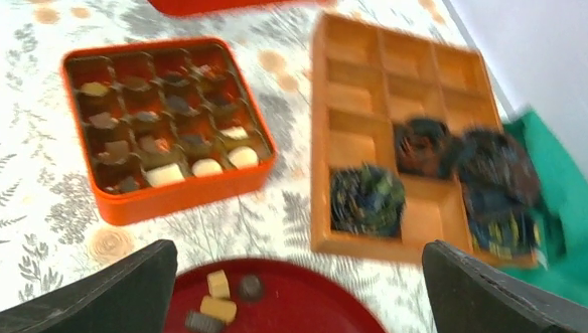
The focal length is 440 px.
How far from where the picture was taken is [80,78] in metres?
0.469

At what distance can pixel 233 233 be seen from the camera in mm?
462

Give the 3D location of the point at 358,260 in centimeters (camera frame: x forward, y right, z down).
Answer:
(48.4, 7.3, 10.6)

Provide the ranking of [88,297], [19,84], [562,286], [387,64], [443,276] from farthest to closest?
[387,64], [19,84], [562,286], [443,276], [88,297]

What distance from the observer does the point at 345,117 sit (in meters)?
0.545

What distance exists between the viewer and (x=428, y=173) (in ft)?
1.659

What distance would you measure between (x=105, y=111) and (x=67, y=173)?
7.5cm

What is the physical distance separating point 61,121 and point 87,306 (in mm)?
449

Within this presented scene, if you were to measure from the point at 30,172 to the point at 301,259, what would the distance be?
11.42 inches

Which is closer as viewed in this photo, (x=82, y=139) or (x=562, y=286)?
(x=82, y=139)

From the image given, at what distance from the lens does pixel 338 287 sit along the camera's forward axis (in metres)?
0.434

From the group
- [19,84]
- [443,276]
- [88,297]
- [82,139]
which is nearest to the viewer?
[88,297]

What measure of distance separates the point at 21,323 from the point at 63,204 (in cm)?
39.7

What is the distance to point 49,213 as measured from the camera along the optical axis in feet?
1.387

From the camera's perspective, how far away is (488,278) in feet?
0.341

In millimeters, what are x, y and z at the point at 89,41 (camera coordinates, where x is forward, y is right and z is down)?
(547, -251, -152)

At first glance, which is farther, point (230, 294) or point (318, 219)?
point (318, 219)

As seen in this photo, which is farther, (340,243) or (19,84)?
(19,84)

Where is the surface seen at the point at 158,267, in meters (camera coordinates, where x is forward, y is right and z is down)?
(0.132, -0.042, 0.031)

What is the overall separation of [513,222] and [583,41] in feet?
1.017

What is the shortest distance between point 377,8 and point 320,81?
10.32 inches

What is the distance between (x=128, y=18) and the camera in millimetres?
584

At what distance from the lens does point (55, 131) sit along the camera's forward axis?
47.2cm
